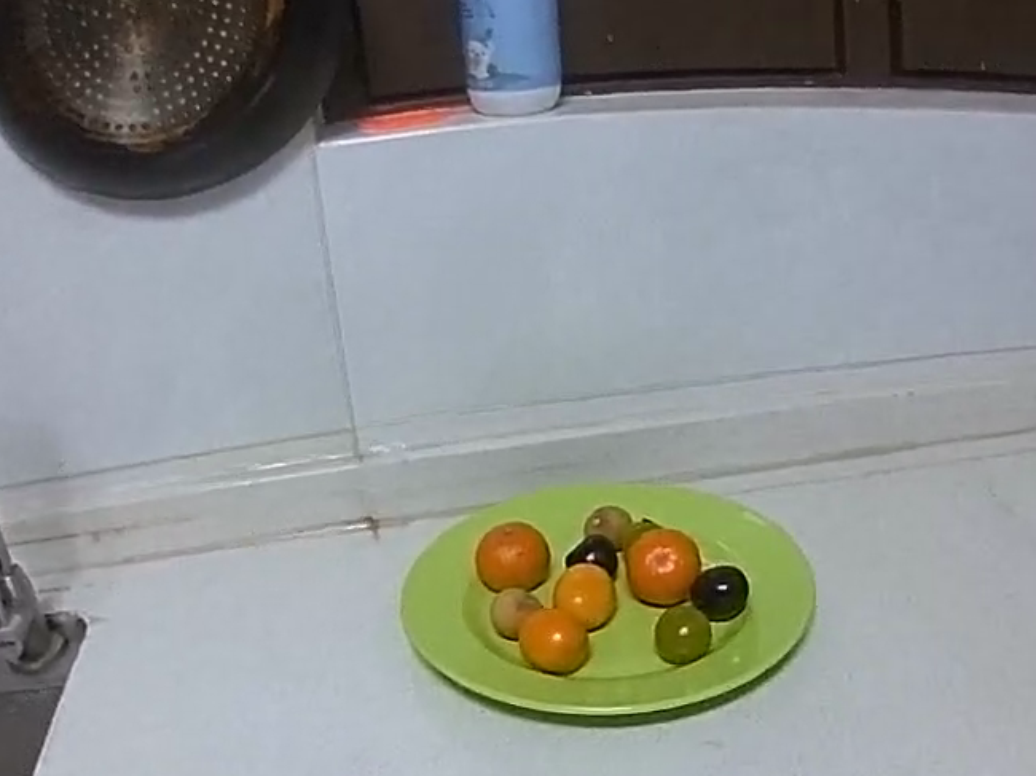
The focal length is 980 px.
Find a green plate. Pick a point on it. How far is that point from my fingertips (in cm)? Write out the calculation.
Where the fingertips would meet: pixel (497, 769), depth ≈ 13.1 cm
Green plate: pixel (451, 638), depth ≈ 49.4 cm
Ahead = object depth − fingertip depth = 49.4 − 13.1 = 36.3 cm
Right of the fingertips ≈ -2.4 cm
Down from the fingertips ≈ 2.8 cm
Total distance = √(ahead² + right² + down²) = √(36.3² + (-2.4)² + 2.8²) = 36.5 cm
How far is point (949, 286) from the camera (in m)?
0.631
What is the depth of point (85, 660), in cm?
52.7
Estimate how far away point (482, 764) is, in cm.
42.9
